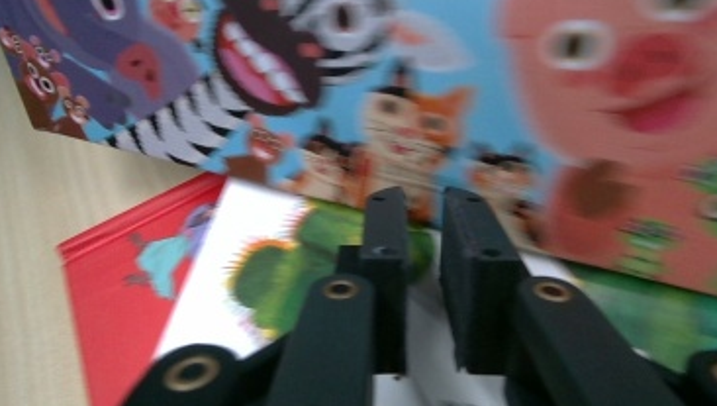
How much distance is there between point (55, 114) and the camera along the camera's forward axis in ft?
0.48

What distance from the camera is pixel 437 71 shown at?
3.71 inches

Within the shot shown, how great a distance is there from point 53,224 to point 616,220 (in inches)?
7.47

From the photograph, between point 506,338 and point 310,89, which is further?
point 310,89

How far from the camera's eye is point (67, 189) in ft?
0.58

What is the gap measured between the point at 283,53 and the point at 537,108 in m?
0.06

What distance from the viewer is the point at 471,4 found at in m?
0.08

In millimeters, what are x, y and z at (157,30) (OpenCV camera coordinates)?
(-53, -46, 114)

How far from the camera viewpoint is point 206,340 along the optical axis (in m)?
0.11

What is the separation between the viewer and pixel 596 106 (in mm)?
86

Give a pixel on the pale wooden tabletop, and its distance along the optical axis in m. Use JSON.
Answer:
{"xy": [14, 228], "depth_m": 0.168}

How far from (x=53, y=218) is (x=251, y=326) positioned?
11.1 centimetres

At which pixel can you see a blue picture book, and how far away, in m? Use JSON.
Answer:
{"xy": [475, 81], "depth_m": 0.092}

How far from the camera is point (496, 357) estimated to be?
0.237ft

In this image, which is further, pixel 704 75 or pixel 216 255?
pixel 216 255

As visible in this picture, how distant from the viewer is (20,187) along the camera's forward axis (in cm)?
18.0

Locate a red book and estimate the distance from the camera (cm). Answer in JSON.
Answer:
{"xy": [132, 299], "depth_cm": 13.5}

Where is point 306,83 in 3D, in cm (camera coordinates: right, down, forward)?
(-1.3, -3.1, 10.8)

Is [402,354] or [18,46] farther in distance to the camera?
[18,46]

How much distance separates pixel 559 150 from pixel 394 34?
0.148 feet
